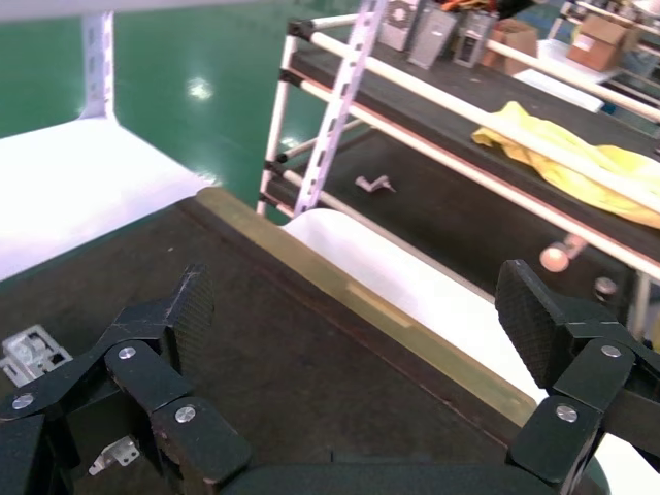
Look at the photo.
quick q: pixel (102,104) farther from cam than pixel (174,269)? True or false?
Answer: True.
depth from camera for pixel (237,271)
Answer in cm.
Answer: 45.9
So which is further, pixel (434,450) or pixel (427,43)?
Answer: pixel (427,43)
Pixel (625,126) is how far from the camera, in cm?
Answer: 135.1
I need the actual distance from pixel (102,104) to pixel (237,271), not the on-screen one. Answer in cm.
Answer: 55.3
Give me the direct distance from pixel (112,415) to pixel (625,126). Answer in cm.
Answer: 161.6
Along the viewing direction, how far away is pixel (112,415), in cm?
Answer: 10.1
